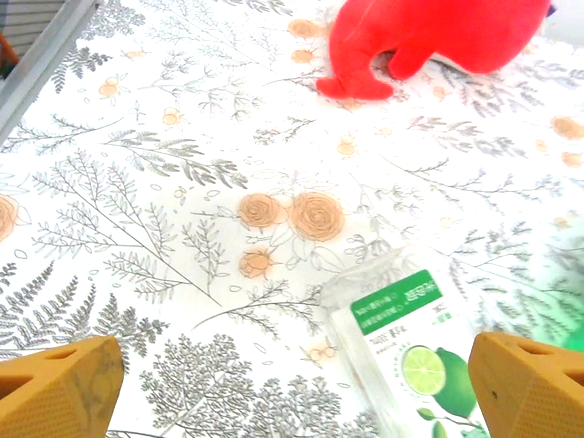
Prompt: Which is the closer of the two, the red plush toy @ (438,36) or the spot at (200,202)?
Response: Should be the spot at (200,202).

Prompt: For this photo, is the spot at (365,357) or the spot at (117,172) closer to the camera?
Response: The spot at (365,357), by the look of it.

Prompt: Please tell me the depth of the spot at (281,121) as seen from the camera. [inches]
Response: Maybe 11.4 in.

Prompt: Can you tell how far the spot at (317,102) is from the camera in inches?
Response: Roughly 12.0 in.

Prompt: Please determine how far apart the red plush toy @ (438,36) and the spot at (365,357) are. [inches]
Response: Roughly 10.4 in.

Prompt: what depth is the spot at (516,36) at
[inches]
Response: Depth: 11.6 in.

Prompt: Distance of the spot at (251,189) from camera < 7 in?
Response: No.

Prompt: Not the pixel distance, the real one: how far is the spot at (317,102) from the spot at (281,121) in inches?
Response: Straight line: 1.5 in.

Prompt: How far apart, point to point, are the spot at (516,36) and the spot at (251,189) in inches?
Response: It comes to 10.0 in.

